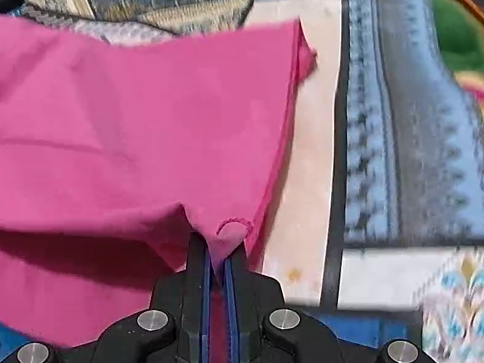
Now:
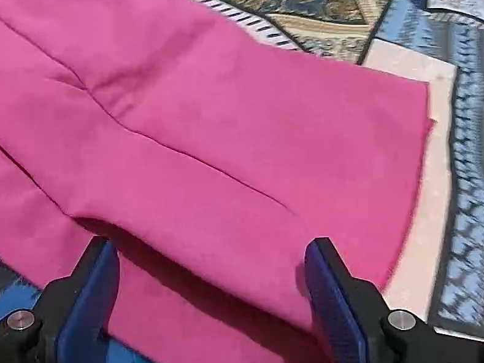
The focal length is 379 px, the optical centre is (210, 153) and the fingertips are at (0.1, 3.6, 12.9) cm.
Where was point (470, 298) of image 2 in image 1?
[378, 210]
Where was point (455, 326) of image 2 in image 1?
[366, 244]
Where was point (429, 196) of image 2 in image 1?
[313, 122]
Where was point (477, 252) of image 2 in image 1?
[377, 160]
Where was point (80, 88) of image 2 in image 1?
out of view
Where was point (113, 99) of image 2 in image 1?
out of view
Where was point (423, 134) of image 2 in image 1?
[293, 68]
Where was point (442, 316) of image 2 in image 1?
[348, 238]
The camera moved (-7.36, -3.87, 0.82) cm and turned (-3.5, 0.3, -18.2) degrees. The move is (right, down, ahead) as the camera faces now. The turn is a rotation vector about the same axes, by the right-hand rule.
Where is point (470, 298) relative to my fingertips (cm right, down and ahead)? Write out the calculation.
Match in image 1: (378, 210)
Lens distortion: too large to triangulate
Depth by eye ≈ 16.1 cm
Right of the camera ≈ 14.3 cm
Down from the camera ≈ 7.9 cm
From the fingertips = (right, down, depth) - fingertips = (14.3, 7.9, 16.1) - (0.1, 3.6, 12.9) = (14.2, 4.3, 3.2) cm
Would the fingertips close on that exact spot? no
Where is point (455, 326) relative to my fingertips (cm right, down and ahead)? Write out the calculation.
Match in image 1: (366, 244)
Lens distortion: too large to triangulate
Depth by eye ≈ 15.4 cm
Right of the camera ≈ 13.0 cm
Down from the camera ≈ 9.1 cm
From the fingertips = (right, down, depth) - fingertips = (13.0, 9.1, 15.4) - (0.1, 3.6, 12.9) = (12.9, 5.5, 2.5) cm
Would the fingertips close on that exact spot? no
